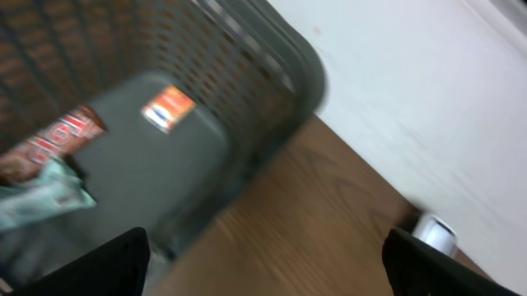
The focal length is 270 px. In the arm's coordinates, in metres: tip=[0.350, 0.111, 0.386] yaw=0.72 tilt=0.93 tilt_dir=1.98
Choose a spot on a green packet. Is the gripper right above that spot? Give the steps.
Green packet: at (50, 196)
Spot straight below the gripper: (172, 259)
Offset right in the image ≈ -0.169 m
Offset up in the image ≈ 0.073 m
Image right, in the arm's axes = (cos(yaw), sin(yaw)) = (cos(0.72), sin(0.72)) = (0.752, 0.659)
Image up, in the arm's axes = (-sin(yaw), cos(yaw)) = (-0.659, 0.752)
Move = offset right · image right + offset up · image up = -0.169 · (0.752, 0.659) + 0.073 · (-0.659, 0.752) = (-0.175, -0.056) m
New position = tip + move = (0.350, 0.111) + (-0.175, -0.056) = (0.175, 0.055) m
Length of the move = √((-0.175)² + (-0.056)²) = 0.184 m
Lined up (within 0.02 m)? 0.184 ≥ 0.02, so no
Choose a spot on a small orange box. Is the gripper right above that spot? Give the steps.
Small orange box: at (170, 105)
Spot straight below the gripper: (172, 259)
Offset right in the image ≈ -0.043 m
Offset up in the image ≈ 0.250 m
Image right, in the arm's axes = (cos(yaw), sin(yaw)) = (cos(0.72), sin(0.72)) = (0.752, 0.659)
Image up, in the arm's axes = (-sin(yaw), cos(yaw)) = (-0.659, 0.752)
Move = offset right · image right + offset up · image up = -0.043 · (0.752, 0.659) + 0.250 · (-0.659, 0.752) = (-0.197, 0.160) m
New position = tip + move = (0.350, 0.111) + (-0.197, 0.160) = (0.153, 0.271) m
Length of the move = √((-0.197)² + 0.160²) = 0.254 m
Lined up (within 0.02 m)? 0.254 ≥ 0.02, so no
